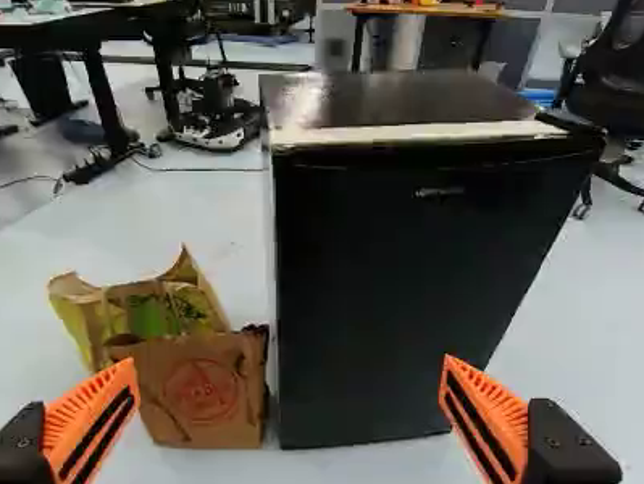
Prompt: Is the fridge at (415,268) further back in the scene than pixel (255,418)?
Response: no

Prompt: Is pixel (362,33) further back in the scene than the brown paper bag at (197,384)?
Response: yes

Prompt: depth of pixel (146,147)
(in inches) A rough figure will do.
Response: The camera is 95 in from pixel (146,147).

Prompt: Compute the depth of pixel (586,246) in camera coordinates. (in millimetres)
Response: It's 1787 mm away.

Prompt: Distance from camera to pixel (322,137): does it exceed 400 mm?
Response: yes

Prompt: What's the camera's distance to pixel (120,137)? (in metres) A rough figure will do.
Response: Around 2.23 m.

